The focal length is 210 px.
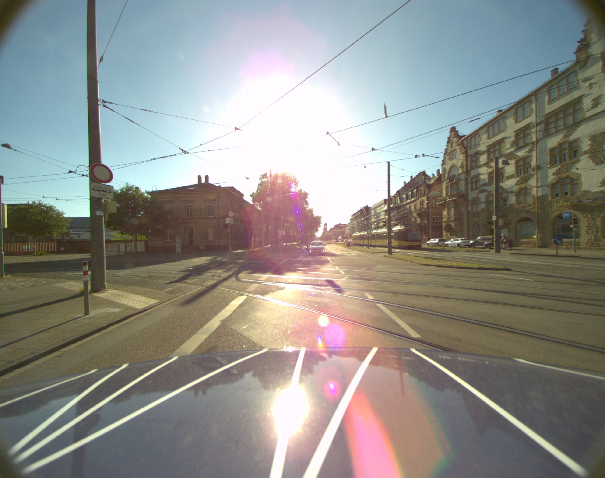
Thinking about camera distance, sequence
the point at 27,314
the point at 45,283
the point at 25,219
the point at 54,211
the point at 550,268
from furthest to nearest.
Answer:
the point at 54,211 > the point at 25,219 > the point at 550,268 > the point at 45,283 > the point at 27,314

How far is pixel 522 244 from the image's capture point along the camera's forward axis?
26.8m

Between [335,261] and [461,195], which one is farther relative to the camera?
[461,195]

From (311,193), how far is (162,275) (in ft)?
129

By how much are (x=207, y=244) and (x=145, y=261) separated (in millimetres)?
15564

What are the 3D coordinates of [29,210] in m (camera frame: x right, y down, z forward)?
(-35.00, -3.89, 27.08)

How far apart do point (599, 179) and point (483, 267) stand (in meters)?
22.5

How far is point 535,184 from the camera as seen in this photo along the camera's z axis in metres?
25.1

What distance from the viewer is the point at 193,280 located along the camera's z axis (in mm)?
9100

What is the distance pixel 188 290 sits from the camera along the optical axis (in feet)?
23.4

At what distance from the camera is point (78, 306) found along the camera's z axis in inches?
212

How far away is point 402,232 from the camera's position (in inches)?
1125

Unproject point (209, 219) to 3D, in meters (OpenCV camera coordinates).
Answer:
(-15.29, -3.49, 34.64)

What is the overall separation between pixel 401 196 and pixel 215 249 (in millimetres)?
53585

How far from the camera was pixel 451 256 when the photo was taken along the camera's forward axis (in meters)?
16.4

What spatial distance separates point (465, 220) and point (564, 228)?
541 inches

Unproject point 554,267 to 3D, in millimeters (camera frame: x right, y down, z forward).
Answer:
(11664, 1214, 9890)

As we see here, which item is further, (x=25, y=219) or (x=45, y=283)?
(x=25, y=219)

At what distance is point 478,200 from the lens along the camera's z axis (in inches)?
1342

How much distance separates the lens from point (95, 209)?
2647cm

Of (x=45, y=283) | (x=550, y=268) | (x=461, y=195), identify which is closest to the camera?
(x=45, y=283)

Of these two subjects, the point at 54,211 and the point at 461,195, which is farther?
the point at 461,195

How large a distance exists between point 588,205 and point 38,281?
41.0 meters
